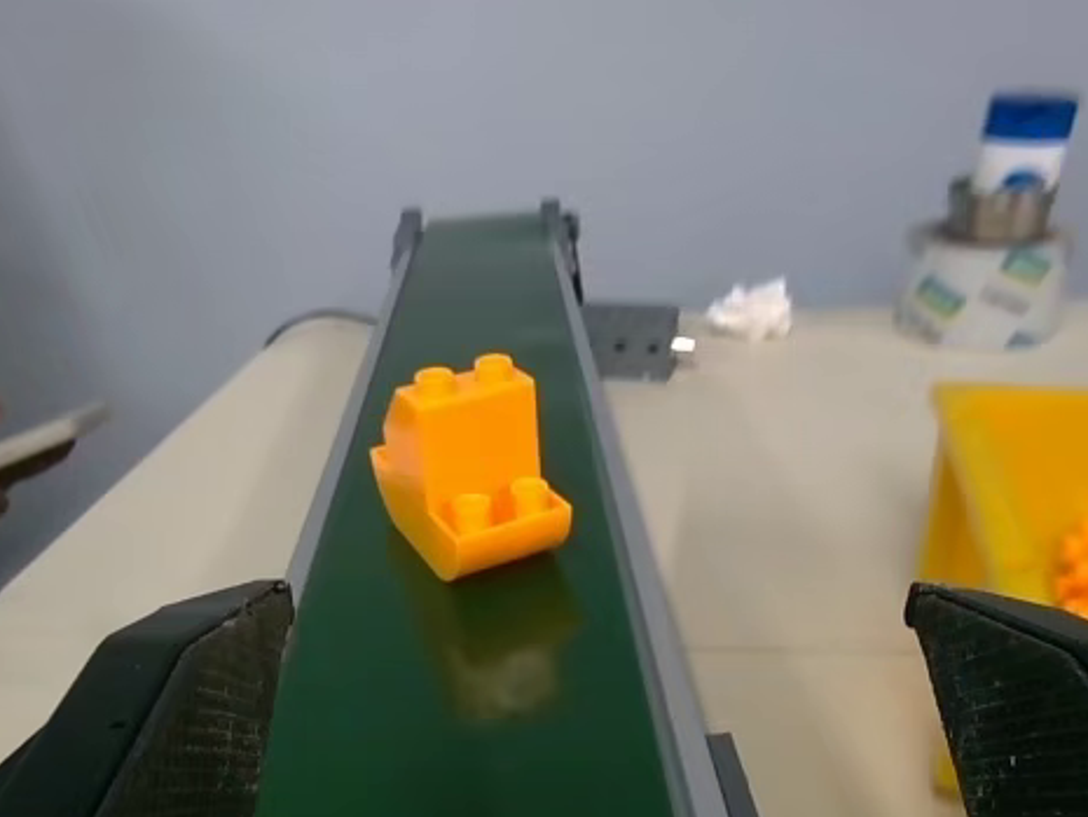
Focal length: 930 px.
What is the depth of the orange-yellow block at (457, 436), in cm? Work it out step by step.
Real size ≈ 5.0 cm
Edges: (437, 367), (494, 565)
Size in the image = √((494 - 437)² + (565 - 367)²) = 206 px
Depth = focal length · real size / size in the image = 930 · 5.0 / 206 = 22.6 cm
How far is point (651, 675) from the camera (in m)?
0.190
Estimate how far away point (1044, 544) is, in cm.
30.9
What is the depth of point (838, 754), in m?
0.260
